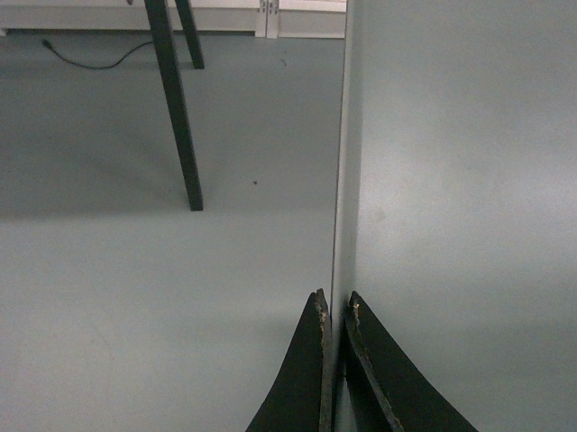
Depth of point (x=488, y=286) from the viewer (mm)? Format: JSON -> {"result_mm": 111}
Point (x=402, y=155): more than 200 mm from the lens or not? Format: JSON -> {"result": false}
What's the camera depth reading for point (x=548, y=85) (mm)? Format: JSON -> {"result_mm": 128}
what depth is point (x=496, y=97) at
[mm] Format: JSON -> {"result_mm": 124}
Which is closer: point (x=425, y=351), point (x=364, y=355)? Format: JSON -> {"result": "point (x=364, y=355)"}
